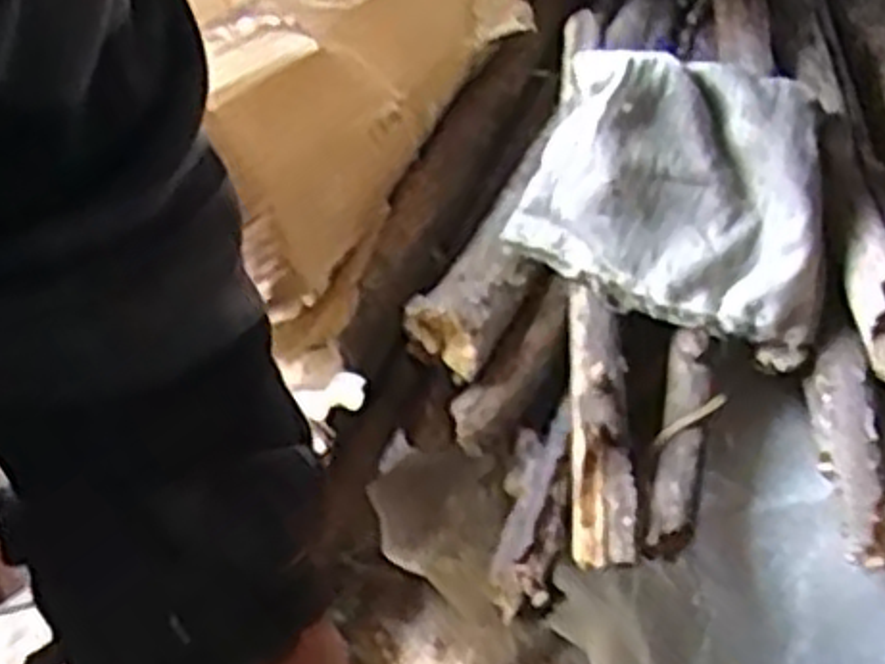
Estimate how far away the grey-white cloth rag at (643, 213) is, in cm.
64.9
